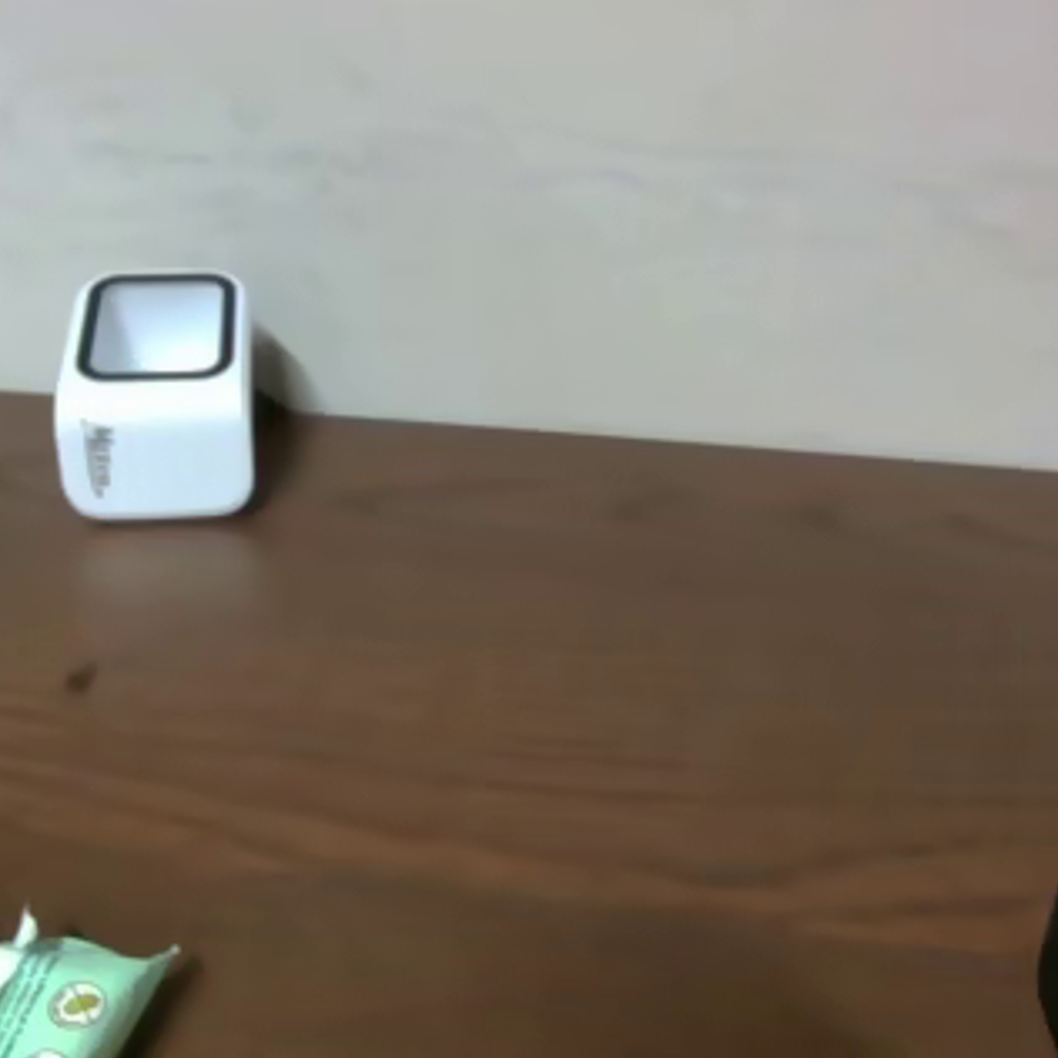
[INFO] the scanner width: 0.086 m.
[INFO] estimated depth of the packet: 0.243 m.
